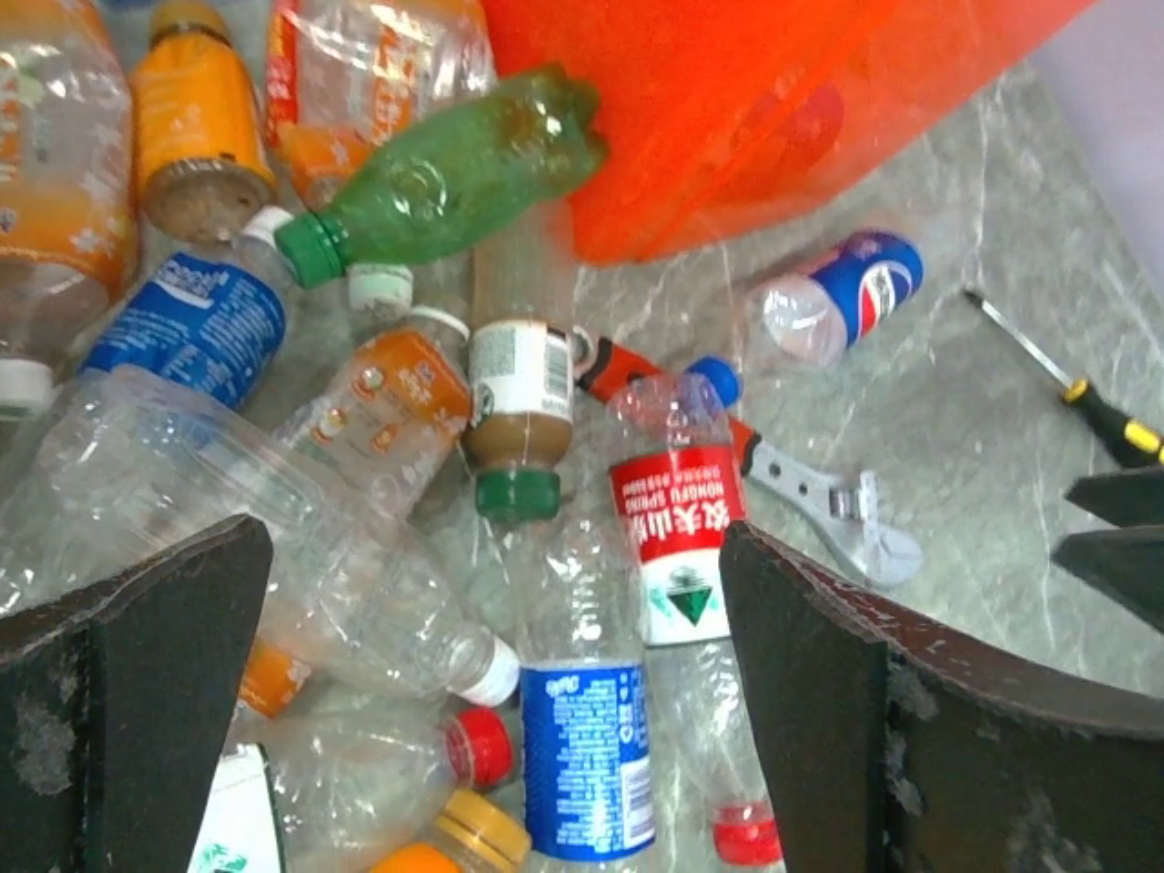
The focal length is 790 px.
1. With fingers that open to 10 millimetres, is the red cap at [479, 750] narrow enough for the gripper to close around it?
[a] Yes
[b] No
b
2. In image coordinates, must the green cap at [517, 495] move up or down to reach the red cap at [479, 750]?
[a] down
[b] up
a
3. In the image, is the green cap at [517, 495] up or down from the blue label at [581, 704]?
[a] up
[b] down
a
